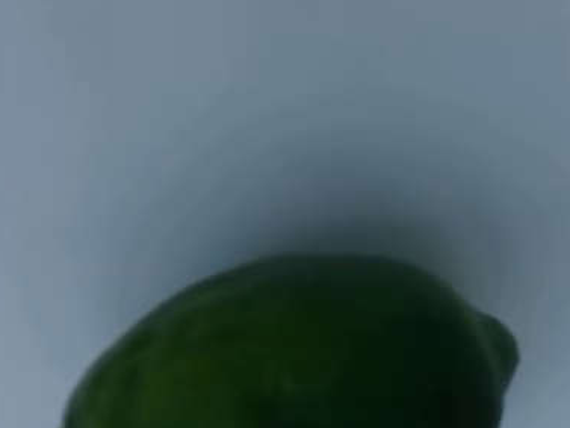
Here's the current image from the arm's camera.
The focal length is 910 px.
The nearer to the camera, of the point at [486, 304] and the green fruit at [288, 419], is the green fruit at [288, 419].
